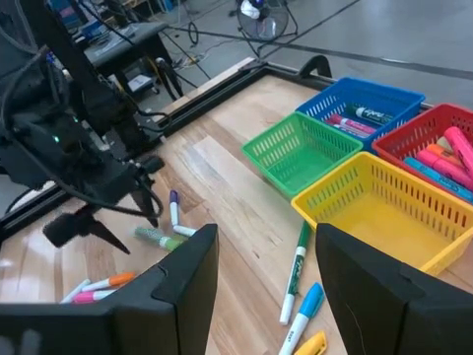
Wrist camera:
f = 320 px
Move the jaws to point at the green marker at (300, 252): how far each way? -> 6.3 cm to the right / 15.4 cm down
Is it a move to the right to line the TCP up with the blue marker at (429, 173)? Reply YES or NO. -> YES
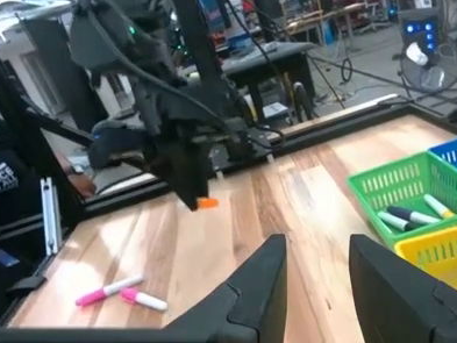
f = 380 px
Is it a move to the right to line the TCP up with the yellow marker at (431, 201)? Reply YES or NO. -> YES
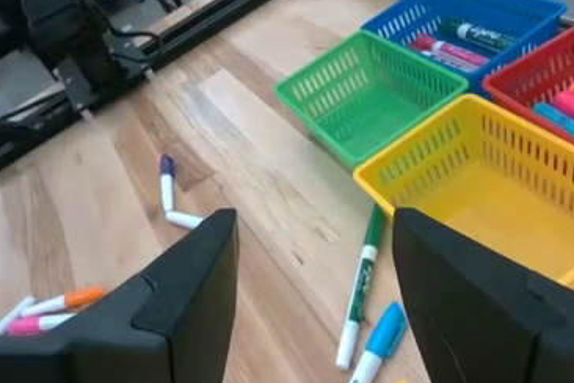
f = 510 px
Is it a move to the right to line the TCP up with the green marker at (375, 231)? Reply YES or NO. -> YES
